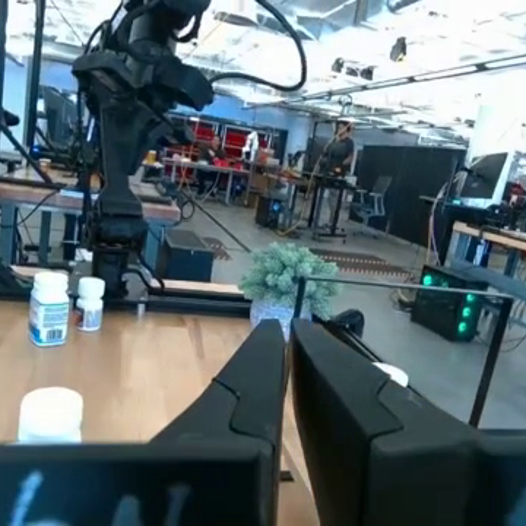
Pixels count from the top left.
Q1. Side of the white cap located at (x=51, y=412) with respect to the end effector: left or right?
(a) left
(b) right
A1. (a)

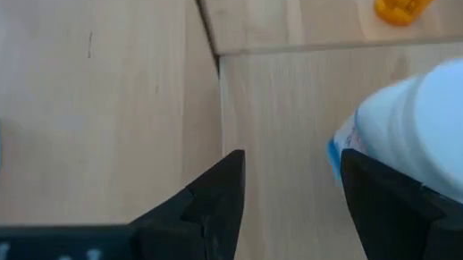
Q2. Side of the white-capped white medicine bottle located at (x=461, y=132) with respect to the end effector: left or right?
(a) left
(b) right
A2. (b)

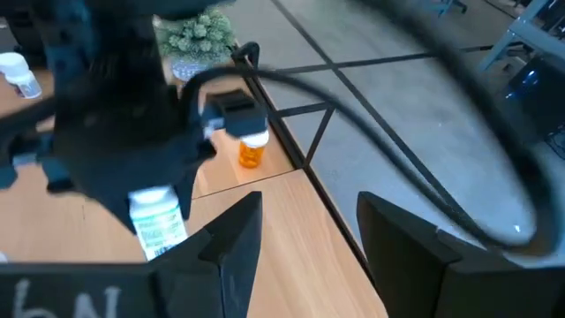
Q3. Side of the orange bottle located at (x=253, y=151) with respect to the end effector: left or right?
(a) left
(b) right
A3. (a)

